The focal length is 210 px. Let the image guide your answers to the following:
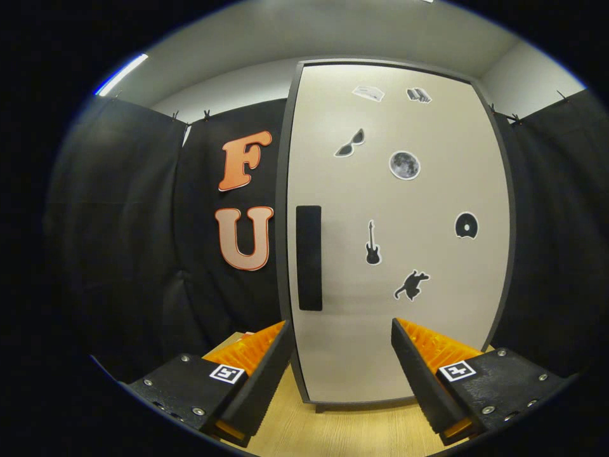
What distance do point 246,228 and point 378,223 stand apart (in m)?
0.713

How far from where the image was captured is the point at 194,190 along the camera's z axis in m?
0.955

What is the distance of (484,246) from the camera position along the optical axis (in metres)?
0.236

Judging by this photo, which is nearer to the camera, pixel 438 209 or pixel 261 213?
pixel 438 209

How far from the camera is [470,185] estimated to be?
0.242m

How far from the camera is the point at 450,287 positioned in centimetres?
25.0

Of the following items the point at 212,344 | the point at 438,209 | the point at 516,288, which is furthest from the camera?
the point at 212,344

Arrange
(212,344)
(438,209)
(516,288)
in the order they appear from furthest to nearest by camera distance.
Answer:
1. (212,344)
2. (516,288)
3. (438,209)

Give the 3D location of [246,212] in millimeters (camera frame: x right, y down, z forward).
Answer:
(-258, -82, 895)

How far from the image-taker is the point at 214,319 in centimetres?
93.3

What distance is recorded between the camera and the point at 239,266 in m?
0.899

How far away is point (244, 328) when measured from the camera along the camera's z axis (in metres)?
0.903

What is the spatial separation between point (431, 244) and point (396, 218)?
0.225ft

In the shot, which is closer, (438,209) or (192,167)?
(438,209)

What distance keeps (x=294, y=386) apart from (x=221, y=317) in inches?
24.40

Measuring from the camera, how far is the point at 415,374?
7.5 centimetres

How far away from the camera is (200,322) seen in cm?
94.8

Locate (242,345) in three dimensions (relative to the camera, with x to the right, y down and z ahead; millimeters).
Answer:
(-44, 84, 109)

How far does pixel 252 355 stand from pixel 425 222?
0.279 m

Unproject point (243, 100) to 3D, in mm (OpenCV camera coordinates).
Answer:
(-407, -873, 988)

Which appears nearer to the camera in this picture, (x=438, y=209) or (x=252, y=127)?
(x=438, y=209)

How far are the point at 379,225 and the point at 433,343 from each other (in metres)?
0.206

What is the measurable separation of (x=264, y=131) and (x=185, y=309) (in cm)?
110.2
